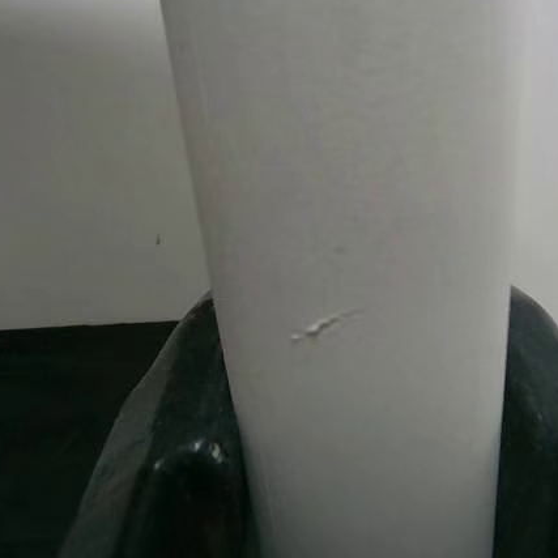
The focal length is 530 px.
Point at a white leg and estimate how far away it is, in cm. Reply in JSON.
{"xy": [337, 55], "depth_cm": 5.3}
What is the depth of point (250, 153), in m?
0.055
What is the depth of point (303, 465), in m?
0.061
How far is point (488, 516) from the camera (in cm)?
6.4
